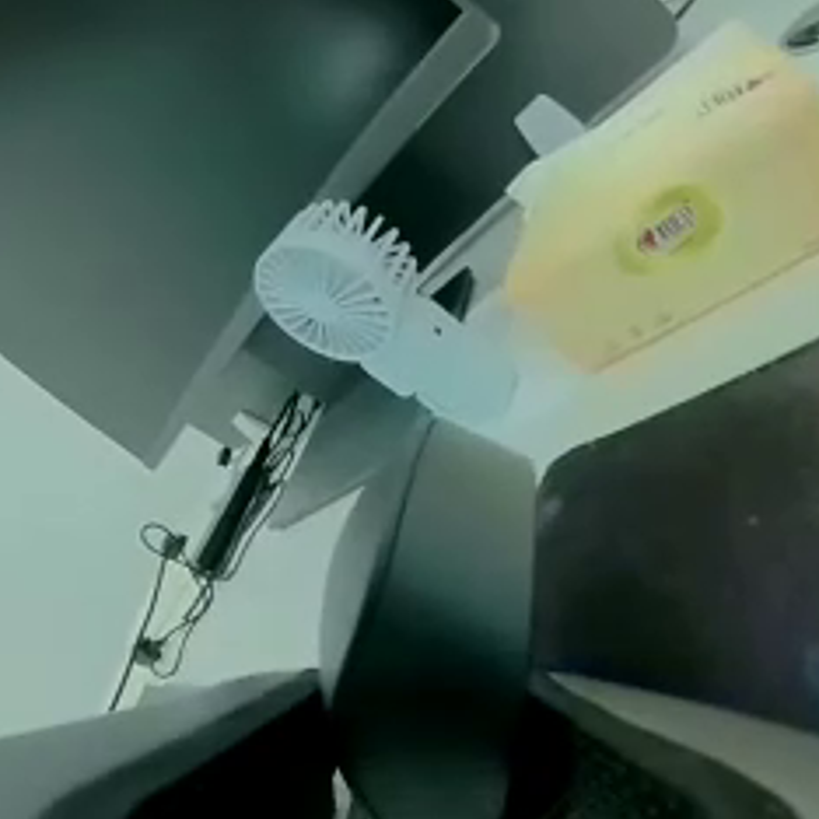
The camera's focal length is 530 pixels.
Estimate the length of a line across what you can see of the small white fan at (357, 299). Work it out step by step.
Real span ≈ 12.3 cm
Edge pixels: (288, 230), (479, 421)
Apparent span = √((479 - 288)² + (421 - 230)²) = 270 px
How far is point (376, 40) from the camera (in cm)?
18.7
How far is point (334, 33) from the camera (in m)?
0.189
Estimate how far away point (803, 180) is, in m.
0.123
